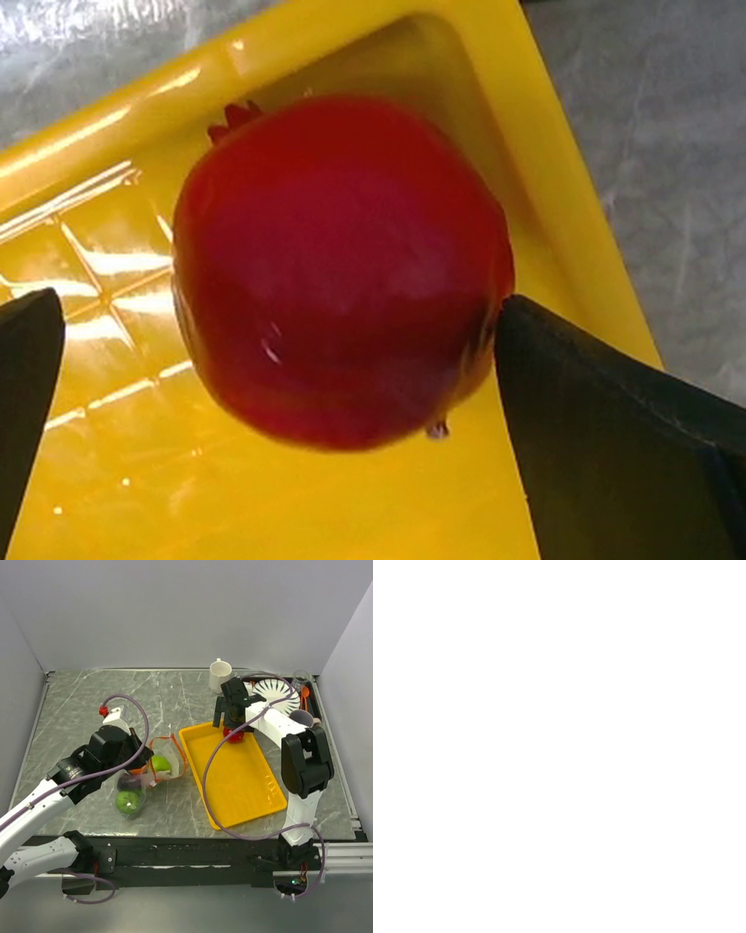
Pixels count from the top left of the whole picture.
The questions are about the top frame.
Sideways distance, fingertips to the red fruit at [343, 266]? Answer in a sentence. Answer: Measured sideways from the fingers, the position of the red fruit at [343, 266] is 13 mm right.
